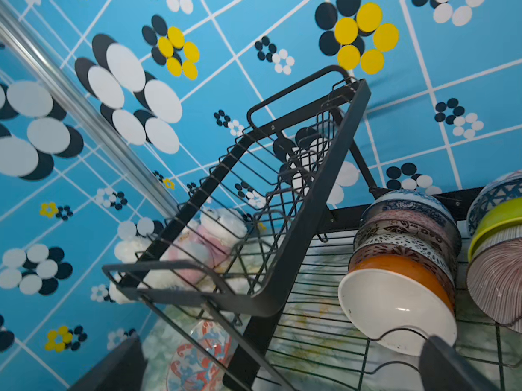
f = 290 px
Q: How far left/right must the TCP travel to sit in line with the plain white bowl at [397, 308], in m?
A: 0.143 metres right
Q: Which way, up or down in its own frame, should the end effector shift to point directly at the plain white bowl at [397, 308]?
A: down
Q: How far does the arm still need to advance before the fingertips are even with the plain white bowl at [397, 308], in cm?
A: roughly 18.1 centimetres
